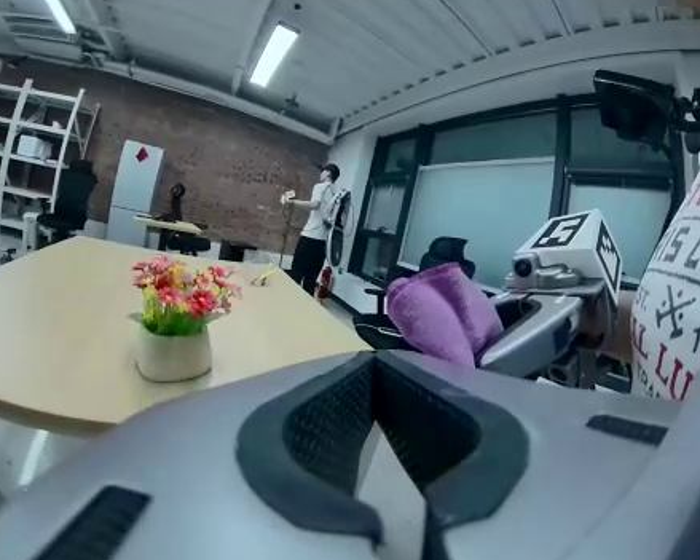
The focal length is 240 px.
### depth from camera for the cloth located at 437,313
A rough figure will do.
15 cm.

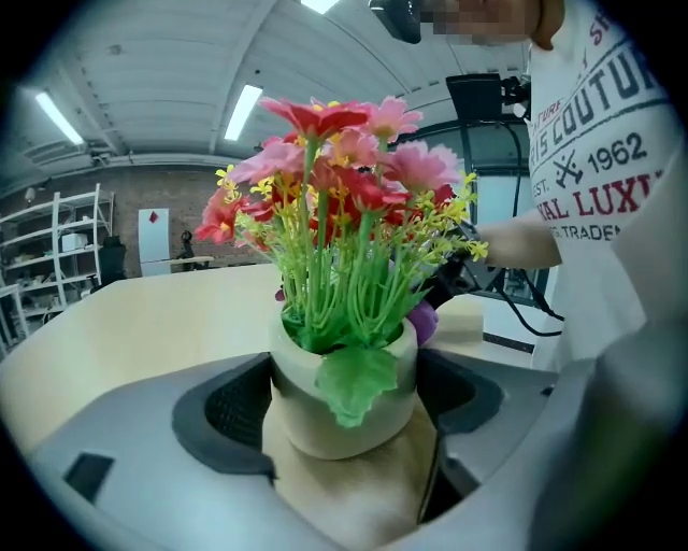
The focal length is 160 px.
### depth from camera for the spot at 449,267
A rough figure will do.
20 cm.

